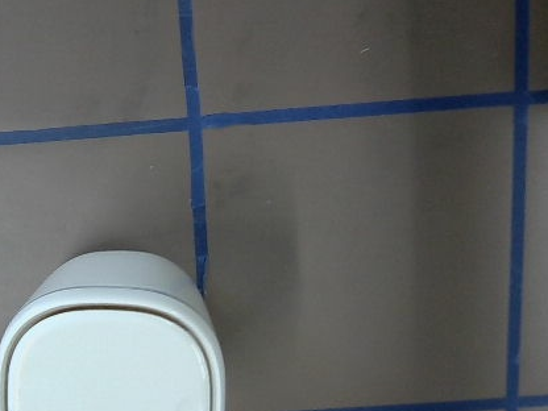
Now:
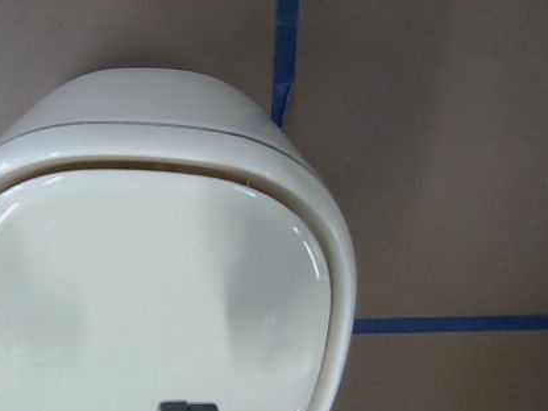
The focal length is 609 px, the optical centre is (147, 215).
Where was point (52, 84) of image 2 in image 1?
[59, 261]
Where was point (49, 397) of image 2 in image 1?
out of view
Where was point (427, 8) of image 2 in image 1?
[282, 210]
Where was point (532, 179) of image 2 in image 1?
[367, 310]
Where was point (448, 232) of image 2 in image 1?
[320, 347]
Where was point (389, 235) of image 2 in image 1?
[282, 350]
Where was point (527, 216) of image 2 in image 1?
[370, 334]
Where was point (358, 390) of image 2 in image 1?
out of view
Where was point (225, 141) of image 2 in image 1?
[145, 297]
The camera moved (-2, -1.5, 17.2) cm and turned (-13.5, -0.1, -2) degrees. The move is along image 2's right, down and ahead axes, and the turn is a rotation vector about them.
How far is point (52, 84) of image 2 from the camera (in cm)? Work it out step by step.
Same point in image 1: (59, 261)
Lens distortion: small
Corrected for the turn = (59, 261) rotated by (13.5, 0.1, 2) degrees = (60, 113)
Shift in y = 113 - 84 = 29 px
Pixels from centre = 113 - 215 = -102 px
Depth = (focal length * move down - pixels from centre * move ahead) / shift = (609 * (-1.5) - (-102) * 17.2) / 29 = (-913.5 - (-1754.4)) / 29 = 840.9 / 29 = 29.0 cm
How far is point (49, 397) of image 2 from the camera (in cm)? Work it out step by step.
Same point in image 1: out of view, so can't triangulate
Depth by eye ≈ 19.0 cm
